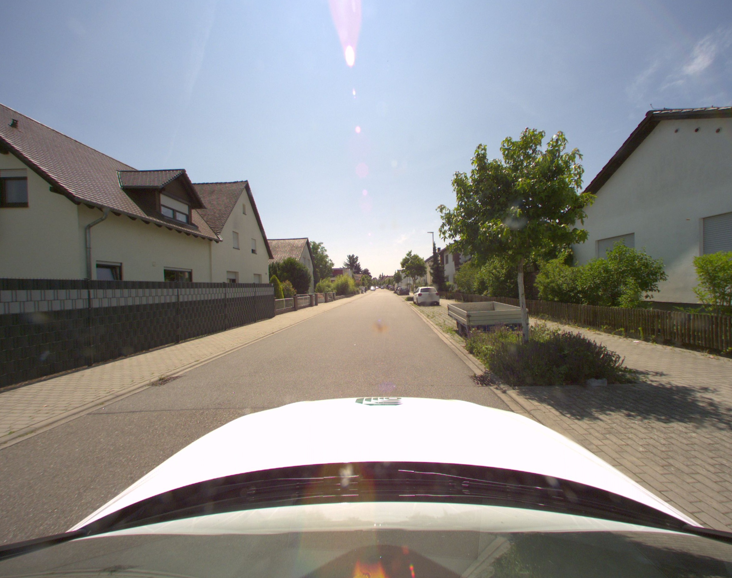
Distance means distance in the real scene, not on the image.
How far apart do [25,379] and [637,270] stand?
15.2 metres

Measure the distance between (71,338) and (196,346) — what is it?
2611mm

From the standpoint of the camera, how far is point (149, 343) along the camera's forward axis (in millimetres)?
7696

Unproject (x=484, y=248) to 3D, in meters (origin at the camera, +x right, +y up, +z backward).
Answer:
(2.54, 0.85, -5.95)

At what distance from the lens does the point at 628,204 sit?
10.2 m

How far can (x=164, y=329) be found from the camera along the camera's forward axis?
27.4ft

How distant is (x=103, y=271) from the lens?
9.94 metres

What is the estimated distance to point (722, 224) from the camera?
7.41 meters

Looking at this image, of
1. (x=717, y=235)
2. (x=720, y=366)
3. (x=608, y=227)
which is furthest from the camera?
(x=608, y=227)

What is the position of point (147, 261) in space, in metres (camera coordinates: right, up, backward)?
(-8.91, 1.08, -11.83)

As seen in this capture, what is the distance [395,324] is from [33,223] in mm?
12415

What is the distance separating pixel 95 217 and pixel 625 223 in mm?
18857

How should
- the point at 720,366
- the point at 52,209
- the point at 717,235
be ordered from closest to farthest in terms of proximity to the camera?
1. the point at 720,366
2. the point at 717,235
3. the point at 52,209

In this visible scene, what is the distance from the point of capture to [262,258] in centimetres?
2343

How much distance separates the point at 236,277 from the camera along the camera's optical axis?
1936 cm

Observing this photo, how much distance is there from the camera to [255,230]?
22285mm

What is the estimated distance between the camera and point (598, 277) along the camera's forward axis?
345 inches

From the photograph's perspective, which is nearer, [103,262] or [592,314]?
[592,314]

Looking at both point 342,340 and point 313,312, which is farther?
point 313,312

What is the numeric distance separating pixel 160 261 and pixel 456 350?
12.7 m

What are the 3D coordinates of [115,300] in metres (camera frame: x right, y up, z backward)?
(-5.90, -0.26, -6.88)

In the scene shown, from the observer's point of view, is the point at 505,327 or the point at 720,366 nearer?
the point at 720,366

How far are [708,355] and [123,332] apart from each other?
13.2 meters
